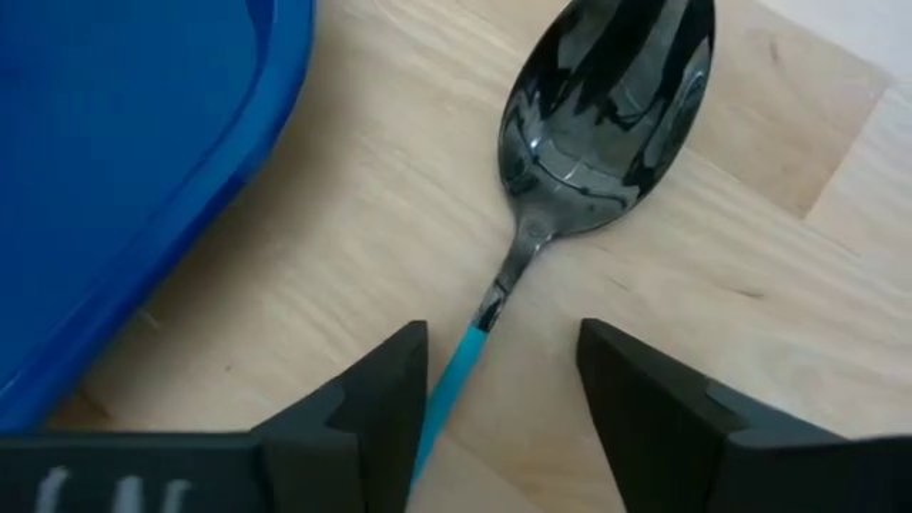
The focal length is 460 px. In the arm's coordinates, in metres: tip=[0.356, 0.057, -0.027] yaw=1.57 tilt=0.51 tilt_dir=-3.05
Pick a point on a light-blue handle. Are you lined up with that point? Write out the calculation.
Light-blue handle: at (442, 401)
Where the gripper would land: (502, 336)
Gap right in the picture ≈ -0.013 m
Gap up in the picture ≈ -0.014 m
Picture right, in the arm's axes = (cos(yaw), sin(yaw)) = (cos(1.57), sin(1.57)) = (0.001, 1.000)
Picture up, in the arm's axes = (-sin(yaw), cos(yaw)) = (-1.000, 0.001)
Move = gap right × picture right + gap up × picture up = -0.013 × (0.001, 1.000) + (-0.014) × (-1.000, 0.001) = (0.014, -0.013) m
New position = tip + move = (0.356, 0.057) + (0.014, -0.013) = (0.370, 0.044) m
Length of the move = √(0.014² + (-0.013)²) = 0.019 m
Lined up (within 0.02 m)? 0.019 < 0.02, so yes
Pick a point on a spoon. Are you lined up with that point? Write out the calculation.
Spoon: at (587, 80)
Where the gripper would land: (502, 336)
Gap right in the picture ≈ 0.017 m
Gap up in the picture ≈ 0.052 m
Picture right, in the arm's axes = (cos(yaw), sin(yaw)) = (cos(1.57), sin(1.57)) = (0.001, 1.000)
Picture up, in the arm's axes = (-sin(yaw), cos(yaw)) = (-1.000, 0.001)
Move = gap right × picture right + gap up × picture up = 0.017 × (0.001, 1.000) + 0.052 × (-1.000, 0.001) = (-0.052, 0.017) m
New position = tip + move = (0.356, 0.057) + (-0.052, 0.017) = (0.304, 0.074) m
Length of the move = √((-0.052)² + 0.017²) = 0.055 m
Lined up (within 0.02 m)? 0.055 ≥ 0.02, so no
